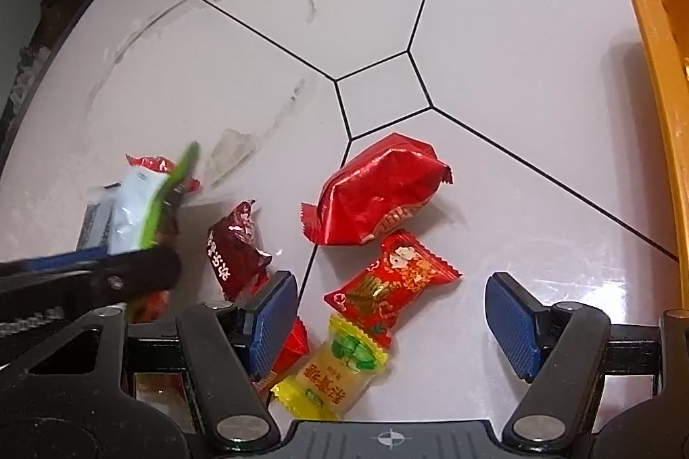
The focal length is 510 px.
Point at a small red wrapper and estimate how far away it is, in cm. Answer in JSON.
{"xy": [397, 174], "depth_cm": 20.3}
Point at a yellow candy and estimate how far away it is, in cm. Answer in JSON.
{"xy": [329, 381], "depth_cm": 18.5}
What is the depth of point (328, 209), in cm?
20.1
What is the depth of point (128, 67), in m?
0.37
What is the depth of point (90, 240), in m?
0.25
